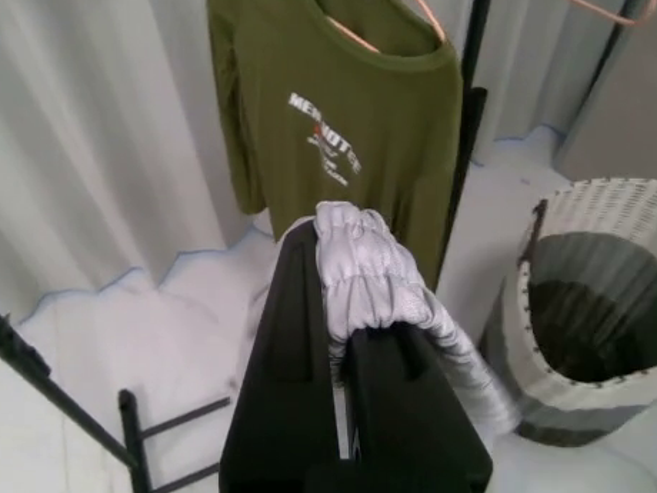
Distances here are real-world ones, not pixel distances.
What is the distance between pixel (430, 77) and pixel (189, 422), measured point to point? Reply in plain English.
Answer:
Straight line: 95.8 centimetres.
Depth of pixel (612, 399) from the viewer? Reply in plain English.
Answer:
It's roughly 78.0 centimetres from the lens.
Find the depth of pixel (430, 77). Reply in plain English.
Answer:
45.7 centimetres.
Determine the distance from pixel (187, 360) to pixel (612, 399). Reply in plain English.
Answer:
roughly 92.2 centimetres
I'd like the distance from the camera to pixel (189, 422). Reply in plain English.
Answer:
108.1 centimetres, roughly.
Taking depth into account, what's the distance between pixel (549, 230) and pixel (147, 207)? Reply in plain English.
Answer:
Just about 98.7 centimetres.
What's the distance from my viewpoint to pixel (130, 240)? Reply in plain English.
Answer:
The depth is 126.0 centimetres.
